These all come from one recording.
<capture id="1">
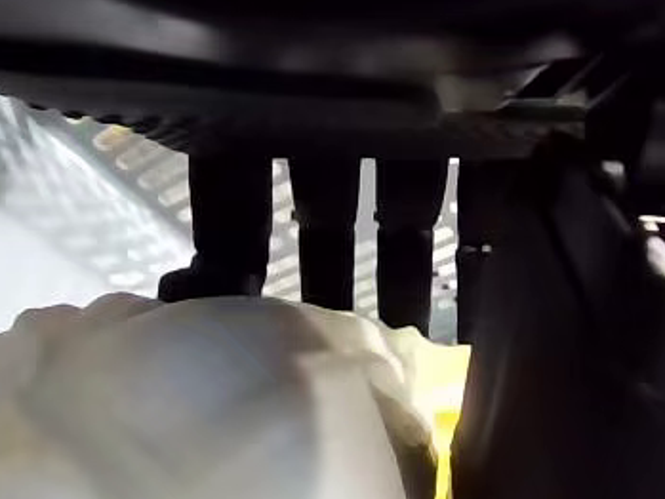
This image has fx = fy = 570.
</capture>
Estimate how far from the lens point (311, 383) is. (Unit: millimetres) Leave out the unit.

90

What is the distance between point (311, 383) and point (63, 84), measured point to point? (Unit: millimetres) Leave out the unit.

54

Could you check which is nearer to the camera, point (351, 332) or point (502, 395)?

point (502, 395)

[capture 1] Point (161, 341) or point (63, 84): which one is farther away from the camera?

point (161, 341)

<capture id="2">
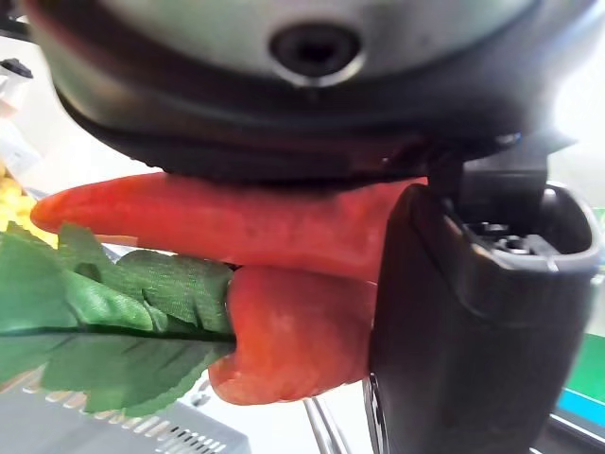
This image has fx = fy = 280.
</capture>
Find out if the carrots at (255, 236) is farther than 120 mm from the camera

no

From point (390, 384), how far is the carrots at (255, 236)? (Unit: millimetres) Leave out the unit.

52

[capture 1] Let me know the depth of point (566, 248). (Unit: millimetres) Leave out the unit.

52

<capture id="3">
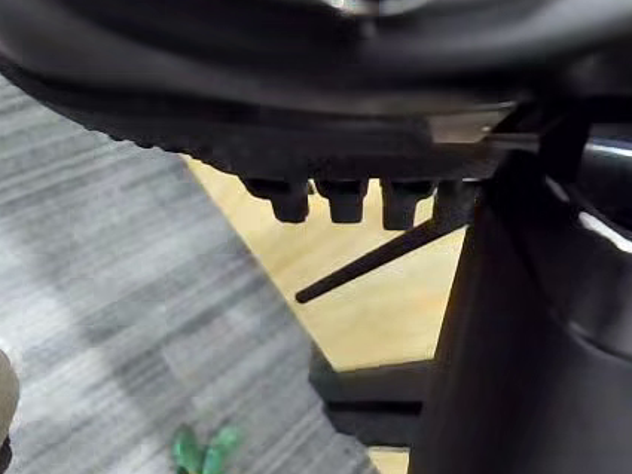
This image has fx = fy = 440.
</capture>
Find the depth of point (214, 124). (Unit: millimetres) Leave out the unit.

64

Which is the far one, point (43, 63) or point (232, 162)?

point (232, 162)

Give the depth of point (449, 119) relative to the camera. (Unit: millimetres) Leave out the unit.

57

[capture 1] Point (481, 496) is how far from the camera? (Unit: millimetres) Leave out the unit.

71

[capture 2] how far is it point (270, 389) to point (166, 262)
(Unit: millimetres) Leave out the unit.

48

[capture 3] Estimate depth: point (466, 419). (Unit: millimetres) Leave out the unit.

62

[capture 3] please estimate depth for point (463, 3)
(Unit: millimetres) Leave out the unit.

44

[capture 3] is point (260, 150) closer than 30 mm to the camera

no

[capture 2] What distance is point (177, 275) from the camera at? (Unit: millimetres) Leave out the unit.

84

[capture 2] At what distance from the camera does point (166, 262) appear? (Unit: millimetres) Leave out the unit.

85

